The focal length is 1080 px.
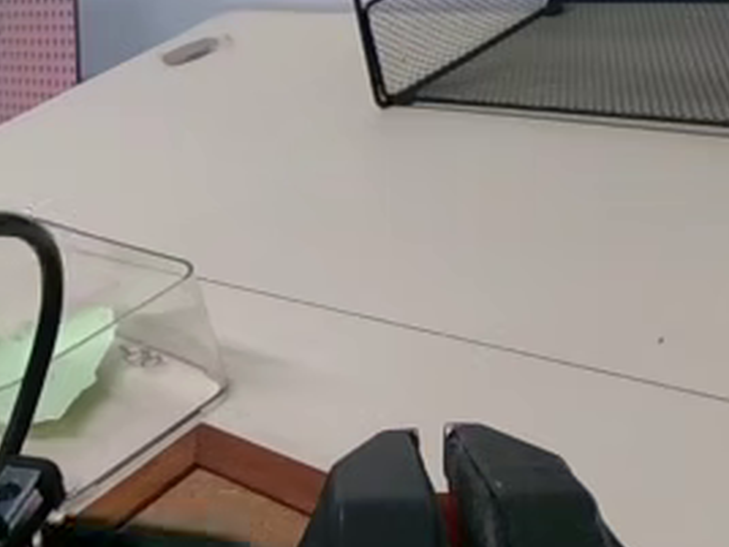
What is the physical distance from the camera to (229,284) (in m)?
0.509

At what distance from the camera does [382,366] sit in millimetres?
419

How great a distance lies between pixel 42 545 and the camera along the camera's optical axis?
0.701ft

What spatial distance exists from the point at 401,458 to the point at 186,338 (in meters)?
0.339

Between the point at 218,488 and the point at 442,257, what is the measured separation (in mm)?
180

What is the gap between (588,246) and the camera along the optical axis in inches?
18.36

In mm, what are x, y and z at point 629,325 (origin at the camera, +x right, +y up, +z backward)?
(99, -20, -406)

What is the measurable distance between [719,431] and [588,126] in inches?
10.48

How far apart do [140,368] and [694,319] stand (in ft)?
0.700

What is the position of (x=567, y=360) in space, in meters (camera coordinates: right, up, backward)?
(0.074, -0.032, -0.395)

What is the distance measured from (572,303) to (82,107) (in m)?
0.516

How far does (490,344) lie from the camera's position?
1.363 feet

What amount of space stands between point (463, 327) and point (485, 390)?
4.7cm

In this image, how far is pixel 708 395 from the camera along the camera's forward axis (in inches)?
14.17

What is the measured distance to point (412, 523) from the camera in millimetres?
74

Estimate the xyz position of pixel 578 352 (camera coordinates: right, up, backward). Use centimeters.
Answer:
(7.8, -3.0, -39.8)

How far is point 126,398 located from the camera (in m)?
0.427

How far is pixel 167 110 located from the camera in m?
0.771
